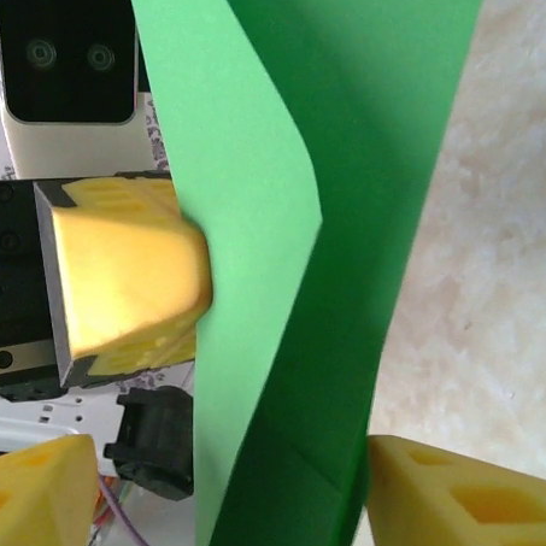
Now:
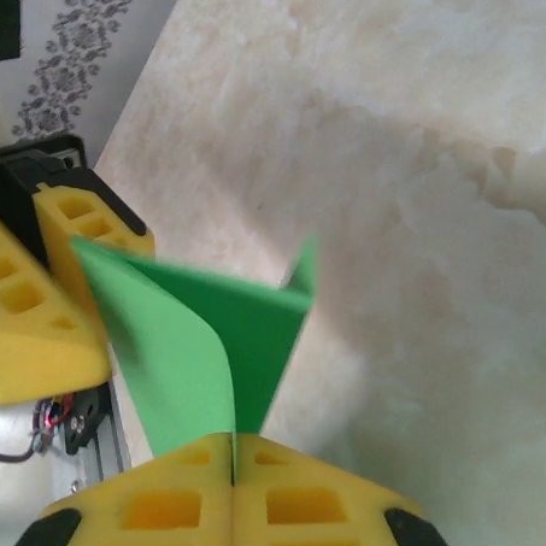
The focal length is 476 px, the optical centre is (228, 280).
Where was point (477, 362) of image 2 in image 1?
out of view
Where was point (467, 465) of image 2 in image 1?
out of view
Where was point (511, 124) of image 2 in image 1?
out of view
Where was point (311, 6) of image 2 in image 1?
[484, 157]
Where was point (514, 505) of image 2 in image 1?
out of view
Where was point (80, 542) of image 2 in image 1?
on the gripper
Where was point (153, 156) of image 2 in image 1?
hidden
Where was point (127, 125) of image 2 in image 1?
hidden
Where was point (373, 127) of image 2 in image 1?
out of view
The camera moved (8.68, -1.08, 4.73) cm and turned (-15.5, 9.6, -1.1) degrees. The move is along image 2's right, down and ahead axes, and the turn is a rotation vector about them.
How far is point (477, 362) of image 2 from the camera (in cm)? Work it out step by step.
Match in image 1: out of view, so can't triangulate
Depth: about 16.0 cm
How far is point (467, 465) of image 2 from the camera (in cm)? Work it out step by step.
Match in image 1: out of view, so can't triangulate
Depth: about 15.3 cm
